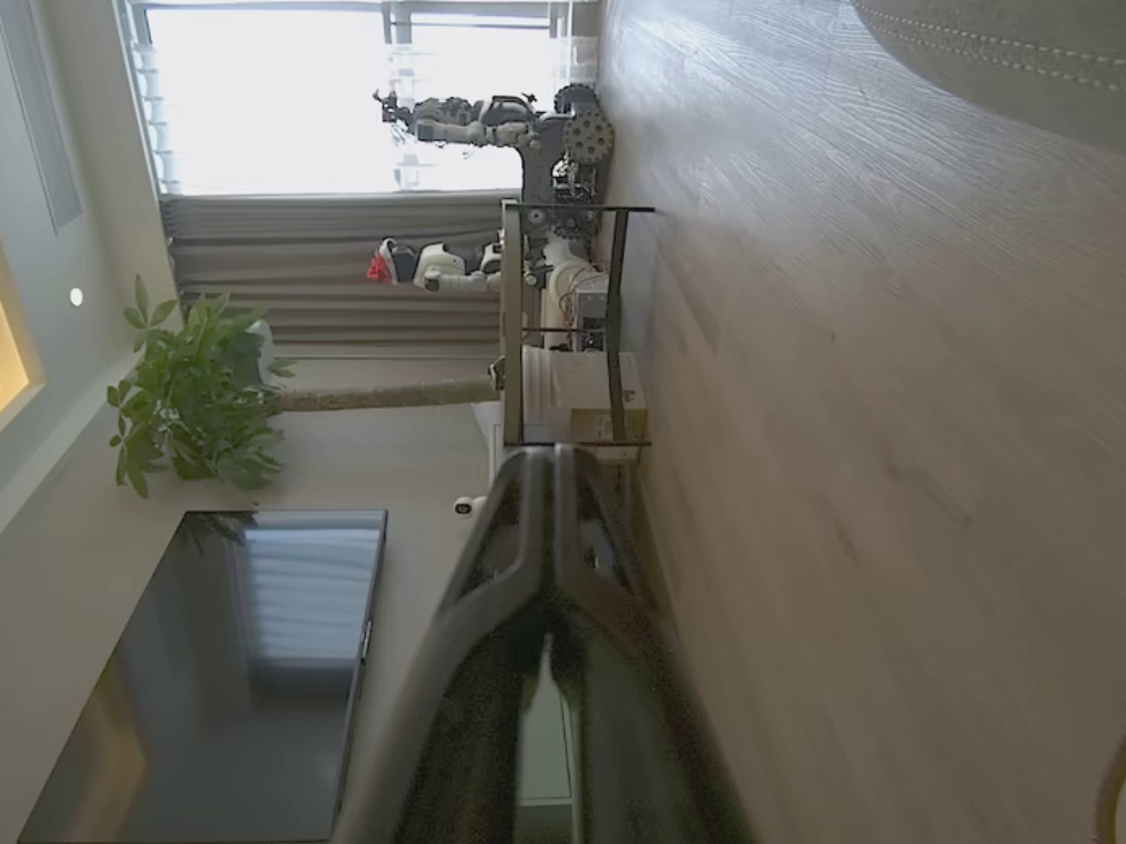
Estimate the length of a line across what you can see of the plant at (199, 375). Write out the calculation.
Actual size ≈ 84.0 cm
Endpoints: (189, 478), (207, 300)
Size in the image = √((207 - 189)² + (478 - 300)²) = 179 px
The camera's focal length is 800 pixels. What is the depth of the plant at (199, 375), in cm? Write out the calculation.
Distance = focal length · actual size / size in the image = 800 · 84.0 / 179 = 375.4 cm
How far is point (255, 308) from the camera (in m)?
4.240
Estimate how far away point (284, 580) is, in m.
3.049
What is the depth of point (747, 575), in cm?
156.6
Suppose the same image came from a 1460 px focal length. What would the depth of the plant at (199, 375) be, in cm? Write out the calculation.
Distance = focal length · actual size / size in the image = 1460 · 84.0 / 179 = 685.1 cm
